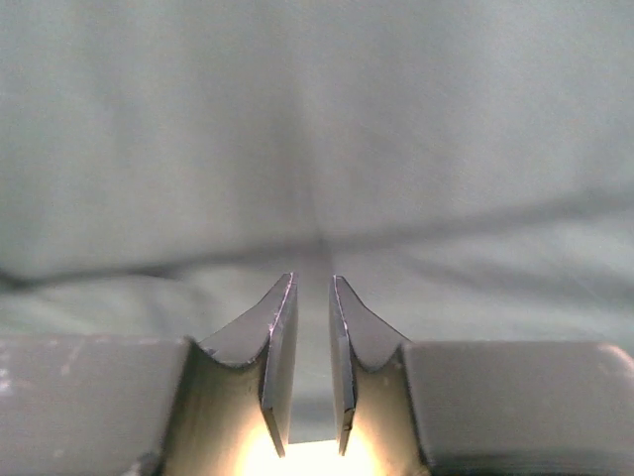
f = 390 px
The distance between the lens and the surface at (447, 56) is 0.148 metres.
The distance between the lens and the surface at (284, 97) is 0.157 metres.
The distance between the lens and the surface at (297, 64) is 0.153 metres.
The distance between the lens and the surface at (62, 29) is 0.155 metres.
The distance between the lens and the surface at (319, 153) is 0.163 metres.
